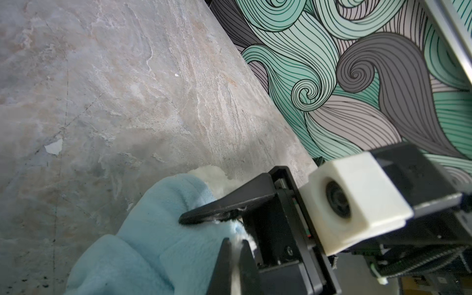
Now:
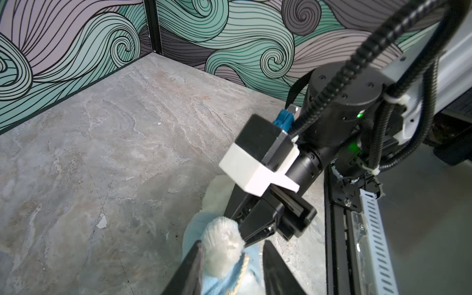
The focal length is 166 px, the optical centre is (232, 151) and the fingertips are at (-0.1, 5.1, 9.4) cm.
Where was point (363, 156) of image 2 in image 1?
[379, 257]
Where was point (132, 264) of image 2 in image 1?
[69, 221]
